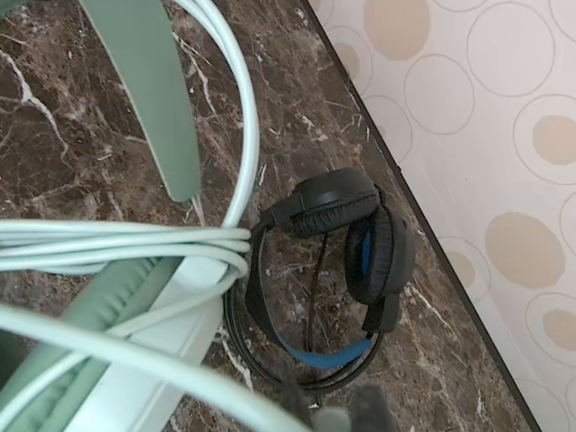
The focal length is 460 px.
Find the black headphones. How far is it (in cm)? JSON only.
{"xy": [337, 201], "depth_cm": 46.5}
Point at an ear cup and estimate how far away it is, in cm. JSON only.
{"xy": [122, 293], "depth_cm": 16.5}
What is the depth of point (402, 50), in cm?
63.2
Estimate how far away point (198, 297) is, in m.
0.174
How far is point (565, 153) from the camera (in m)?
0.533
